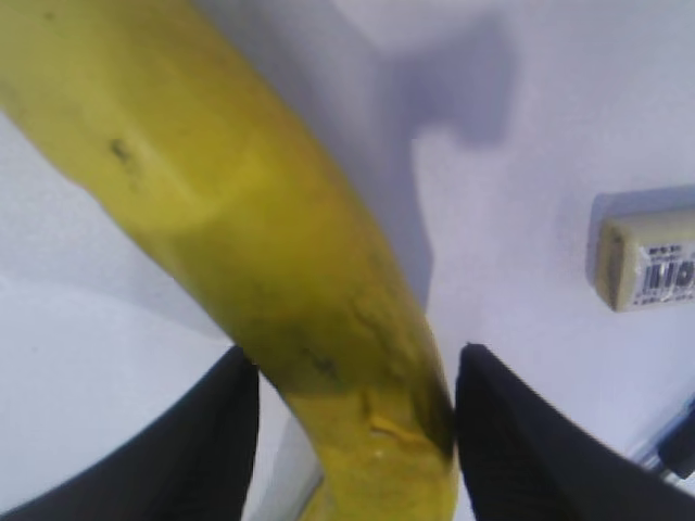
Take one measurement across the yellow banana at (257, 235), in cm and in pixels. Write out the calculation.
True span: about 3.2 cm
Opposite edges: (186, 288), (342, 175)
Apparent span = sqrt((342 - 186)^2 + (288 - 175)^2) = 193 px
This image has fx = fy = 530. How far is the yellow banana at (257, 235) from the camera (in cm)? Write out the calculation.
Depth = focal length * true span / apparent span = 530 * 3.2 / 193 = 8.8 cm
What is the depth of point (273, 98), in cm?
8.9
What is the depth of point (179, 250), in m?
0.08
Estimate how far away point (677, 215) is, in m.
0.13
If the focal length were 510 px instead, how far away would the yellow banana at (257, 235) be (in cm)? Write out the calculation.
Depth = focal length * true span / apparent span = 510 * 3.2 / 193 = 8.5 cm
